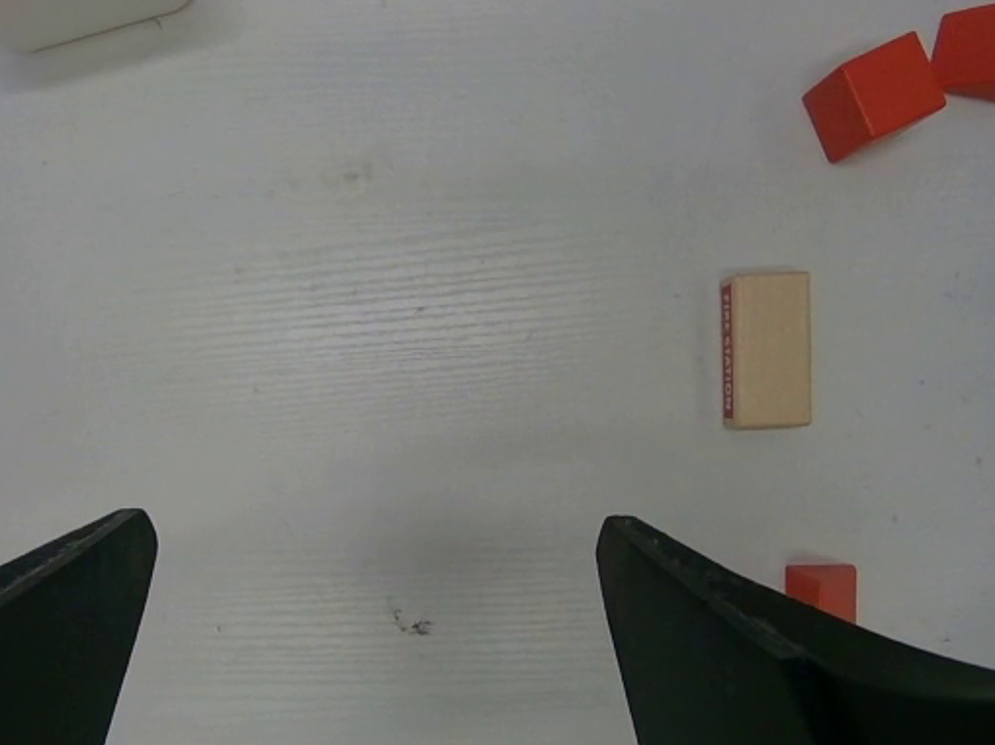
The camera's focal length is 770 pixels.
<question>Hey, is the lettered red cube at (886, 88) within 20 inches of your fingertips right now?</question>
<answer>Yes</answer>
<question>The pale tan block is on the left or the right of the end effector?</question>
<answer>Right</answer>
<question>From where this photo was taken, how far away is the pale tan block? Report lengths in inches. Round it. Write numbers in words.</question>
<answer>Eleven inches</answer>
